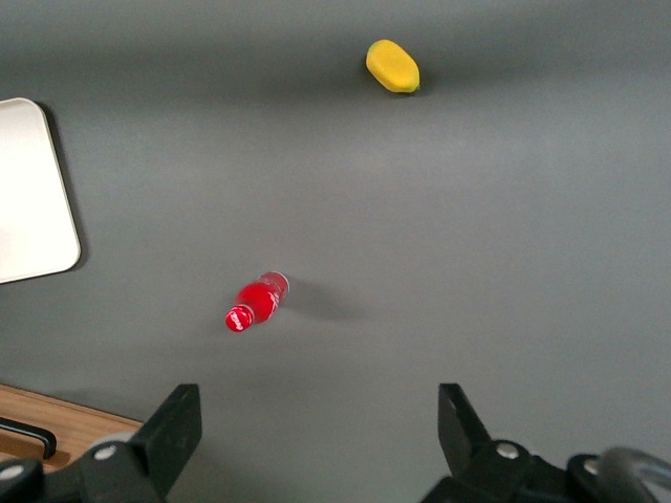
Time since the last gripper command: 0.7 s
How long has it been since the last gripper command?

It has been 0.7 seconds since the last gripper command.

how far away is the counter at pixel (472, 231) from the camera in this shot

60.4cm.

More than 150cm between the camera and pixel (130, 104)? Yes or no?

No.

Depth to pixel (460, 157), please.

It's 58.8cm away.

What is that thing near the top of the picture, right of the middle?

A yellow lemon-like object

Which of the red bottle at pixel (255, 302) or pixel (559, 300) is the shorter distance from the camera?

The red bottle at pixel (255, 302) is in front.

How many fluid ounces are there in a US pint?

There are 16 US fluid ounces in a US pint.

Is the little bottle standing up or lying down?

The bottle is lying on its side.

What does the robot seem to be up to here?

Possibly picking up tabletop objects

